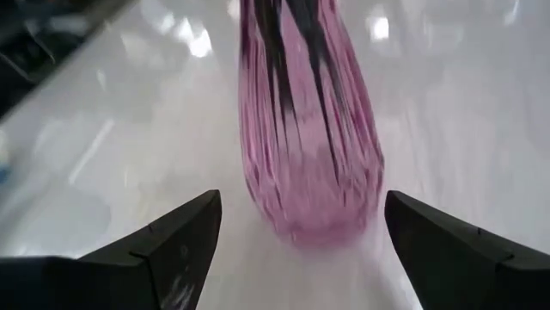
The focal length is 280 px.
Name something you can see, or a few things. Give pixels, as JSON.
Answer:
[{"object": "pink glass vase", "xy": [310, 129]}]

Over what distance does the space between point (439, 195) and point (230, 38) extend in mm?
287

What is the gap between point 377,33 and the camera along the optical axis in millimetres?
275

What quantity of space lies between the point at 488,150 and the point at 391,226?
0.370ft

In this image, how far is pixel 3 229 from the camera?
0.684ft

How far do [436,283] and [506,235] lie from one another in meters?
0.09

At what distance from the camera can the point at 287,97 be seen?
117 mm

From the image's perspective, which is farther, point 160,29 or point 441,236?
point 160,29

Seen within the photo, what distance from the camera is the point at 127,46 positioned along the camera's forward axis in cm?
38.8

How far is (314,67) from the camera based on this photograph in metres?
0.12

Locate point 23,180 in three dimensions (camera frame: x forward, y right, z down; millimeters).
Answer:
(241, -224, 21)

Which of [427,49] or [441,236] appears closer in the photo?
[441,236]

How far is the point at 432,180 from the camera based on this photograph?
0.532 ft

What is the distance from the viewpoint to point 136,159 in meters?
0.23

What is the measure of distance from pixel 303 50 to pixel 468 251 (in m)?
0.09

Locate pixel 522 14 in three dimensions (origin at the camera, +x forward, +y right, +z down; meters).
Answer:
(0.247, 0.218, -0.127)

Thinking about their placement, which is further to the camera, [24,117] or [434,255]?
[24,117]

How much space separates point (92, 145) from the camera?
254 mm
